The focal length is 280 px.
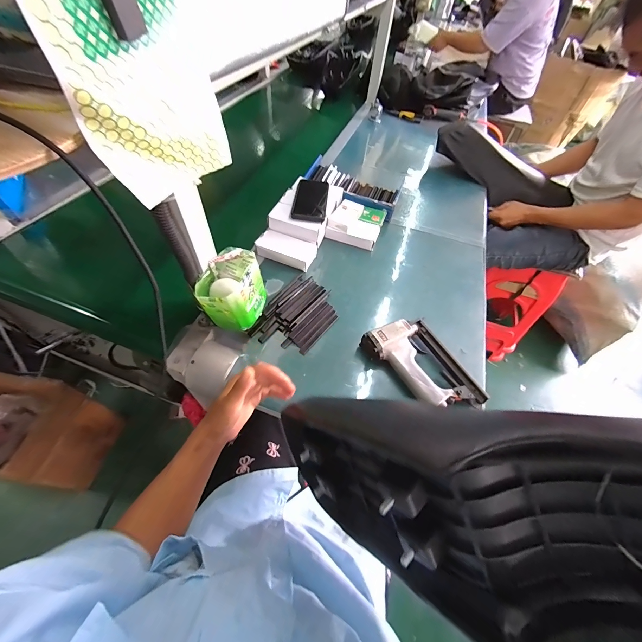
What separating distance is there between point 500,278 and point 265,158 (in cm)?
158.1

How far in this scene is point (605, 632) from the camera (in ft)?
0.601

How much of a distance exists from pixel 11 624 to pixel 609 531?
0.354m

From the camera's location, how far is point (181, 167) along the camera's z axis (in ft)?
1.054

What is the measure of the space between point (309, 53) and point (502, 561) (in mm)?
2241

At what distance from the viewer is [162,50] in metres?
0.261

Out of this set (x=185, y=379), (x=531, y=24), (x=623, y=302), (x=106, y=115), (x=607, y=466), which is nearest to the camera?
(x=607, y=466)

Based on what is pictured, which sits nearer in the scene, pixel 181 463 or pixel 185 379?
pixel 181 463

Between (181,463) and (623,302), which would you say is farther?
(623,302)

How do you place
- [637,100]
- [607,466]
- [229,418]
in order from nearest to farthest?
[607,466], [229,418], [637,100]

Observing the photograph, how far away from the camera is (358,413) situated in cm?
30.9

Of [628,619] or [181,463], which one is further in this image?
[181,463]

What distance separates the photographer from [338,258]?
72.0cm

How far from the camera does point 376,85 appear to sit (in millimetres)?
1321

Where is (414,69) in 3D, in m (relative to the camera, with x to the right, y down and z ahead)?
(0.628, -1.687, 1.871)

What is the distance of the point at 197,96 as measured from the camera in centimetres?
29.7

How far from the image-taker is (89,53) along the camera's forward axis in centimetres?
21.0

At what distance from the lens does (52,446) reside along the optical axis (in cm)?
83.0

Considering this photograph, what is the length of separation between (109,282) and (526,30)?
2.573 m

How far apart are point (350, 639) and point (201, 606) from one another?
0.437 feet

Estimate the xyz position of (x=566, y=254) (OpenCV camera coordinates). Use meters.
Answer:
(0.822, -0.221, 0.932)

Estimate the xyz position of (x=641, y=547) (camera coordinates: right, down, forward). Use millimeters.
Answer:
(202, 143, 176)

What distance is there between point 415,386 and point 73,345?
1.064 metres
